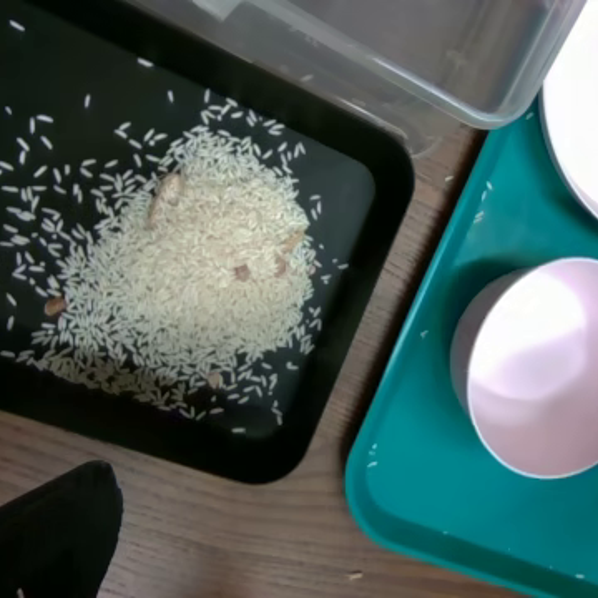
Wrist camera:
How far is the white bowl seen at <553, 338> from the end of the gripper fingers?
about 10.0 in
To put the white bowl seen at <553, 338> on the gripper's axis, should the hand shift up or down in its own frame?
down
